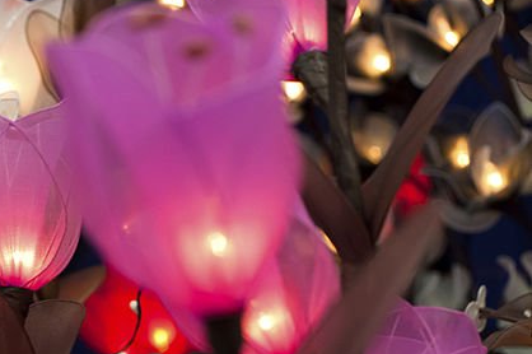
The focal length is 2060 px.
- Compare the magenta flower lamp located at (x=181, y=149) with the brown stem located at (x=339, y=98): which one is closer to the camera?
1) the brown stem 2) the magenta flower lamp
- 2
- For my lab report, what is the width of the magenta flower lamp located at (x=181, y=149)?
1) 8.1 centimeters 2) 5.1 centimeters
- 2
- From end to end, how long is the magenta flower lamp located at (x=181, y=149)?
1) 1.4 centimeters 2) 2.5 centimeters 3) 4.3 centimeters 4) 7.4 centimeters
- 4
